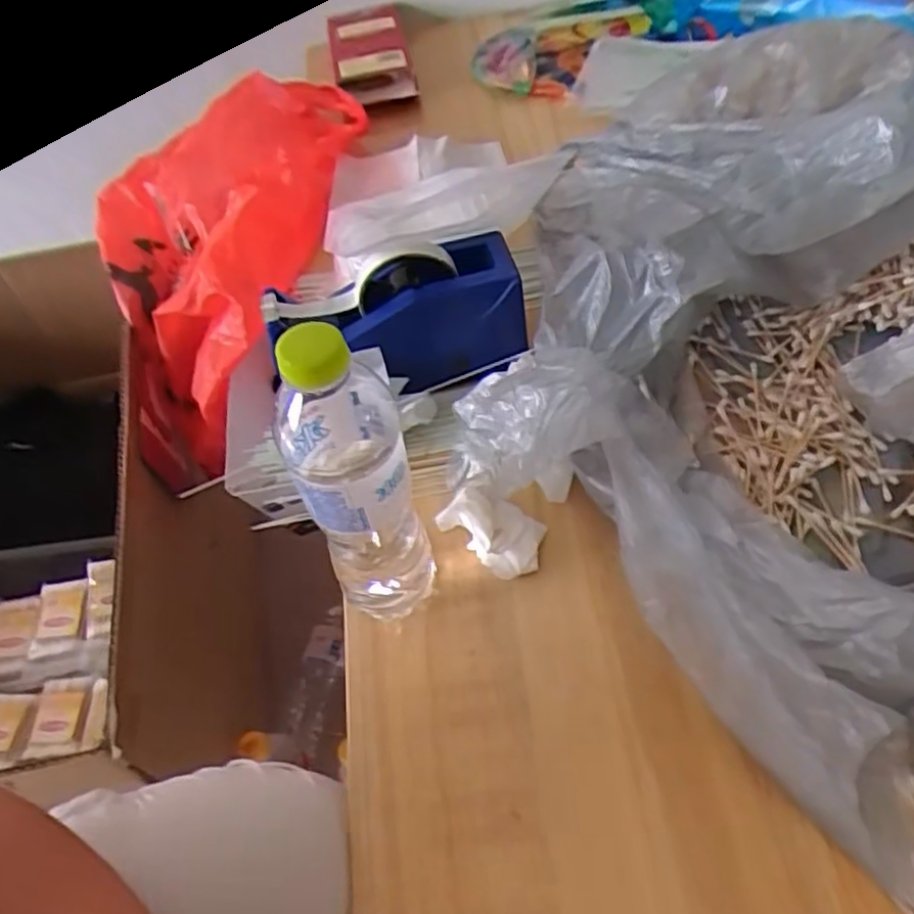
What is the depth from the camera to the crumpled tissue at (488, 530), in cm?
51.4
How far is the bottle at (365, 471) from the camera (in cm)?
42.0
